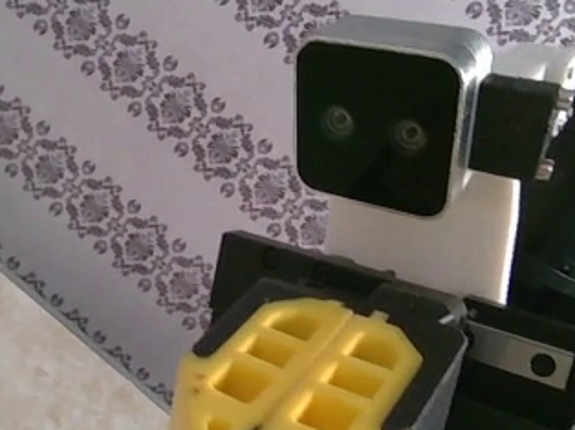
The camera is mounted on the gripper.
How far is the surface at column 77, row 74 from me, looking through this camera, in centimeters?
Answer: 68.9 centimeters
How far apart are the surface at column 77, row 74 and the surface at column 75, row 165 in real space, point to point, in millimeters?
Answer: 90 millimeters
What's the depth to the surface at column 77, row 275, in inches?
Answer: 28.8 inches
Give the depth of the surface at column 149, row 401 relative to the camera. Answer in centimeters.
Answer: 64.9 centimeters
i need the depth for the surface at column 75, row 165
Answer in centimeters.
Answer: 70.8 centimeters
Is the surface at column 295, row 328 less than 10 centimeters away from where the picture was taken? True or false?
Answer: false
